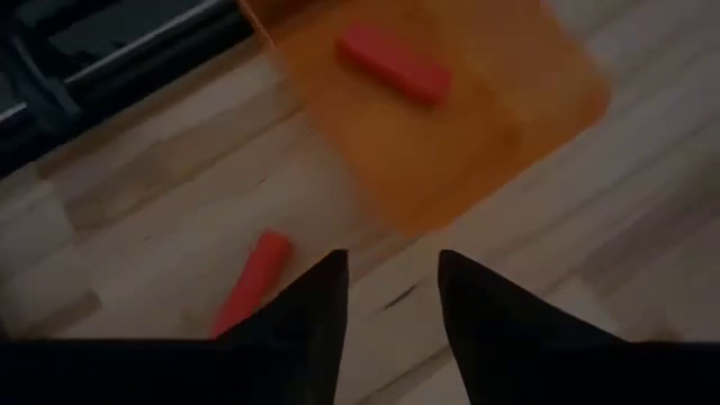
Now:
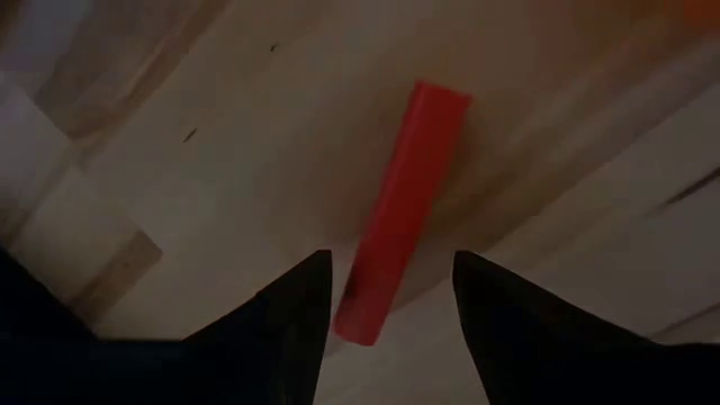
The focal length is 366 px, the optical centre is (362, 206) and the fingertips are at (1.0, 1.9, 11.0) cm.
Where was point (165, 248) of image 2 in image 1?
[105, 301]
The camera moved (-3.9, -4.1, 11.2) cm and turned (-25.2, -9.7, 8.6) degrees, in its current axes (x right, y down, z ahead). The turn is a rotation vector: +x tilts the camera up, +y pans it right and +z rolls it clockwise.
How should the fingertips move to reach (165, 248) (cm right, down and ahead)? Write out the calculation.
Same point in image 1: (105, 301)
Lens distortion: small
With the camera's turn undone = (105, 301) rotated by (25.2, 9.7, -8.6) degrees = (198, 165)
Shift in y = 165 - 248 = -83 px
Pixels from centre = 165 - 206 = -41 px
Depth = (focal length * move down - pixels from centre * move ahead) / shift = (366 * (-4.1) - (-41) * 11.2) / (-83) = (-1500.6 - (-459.2)) / (-83) = -1041.4 / (-83) = 12.5 cm
Right of the camera = (x - centre x) * depth / focal length = (165 - 362) * 12.5 / 366 = -6.7 cm
Down from the camera = (y - centre y) * depth / focal length = (248 - 206) * 12.5 / 366 = 1.4 cm
From the fingertips = (right, down, depth) - fingertips = (-6.7, 1.4, 12.5) - (1.0, 1.9, 11.0) = (-7.7, -0.5, 1.5) cm
Would closing now pinch that exact spot? no
